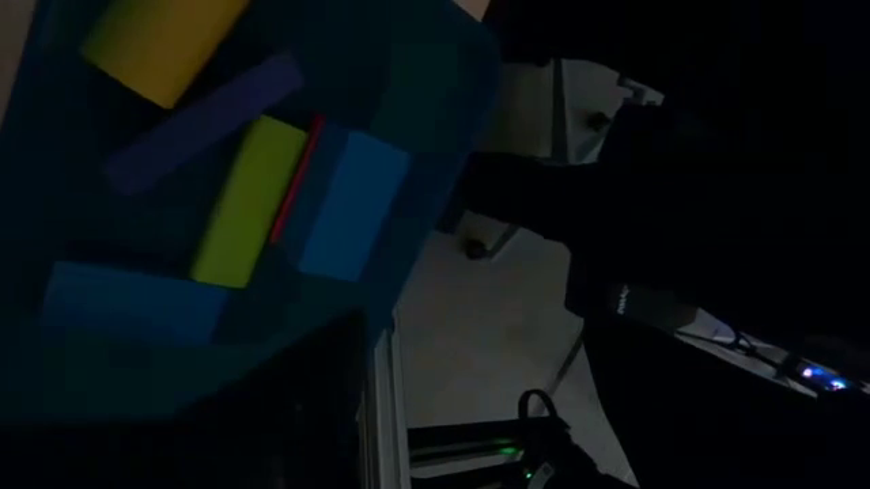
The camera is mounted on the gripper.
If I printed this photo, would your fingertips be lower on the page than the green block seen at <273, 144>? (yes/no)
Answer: yes
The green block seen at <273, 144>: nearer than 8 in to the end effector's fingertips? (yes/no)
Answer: yes
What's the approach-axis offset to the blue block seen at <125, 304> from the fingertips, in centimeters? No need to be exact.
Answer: 5
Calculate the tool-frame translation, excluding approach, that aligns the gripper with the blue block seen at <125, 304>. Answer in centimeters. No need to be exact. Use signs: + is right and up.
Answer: [-13, -2]
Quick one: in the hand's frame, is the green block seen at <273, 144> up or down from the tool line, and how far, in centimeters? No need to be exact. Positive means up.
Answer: 4
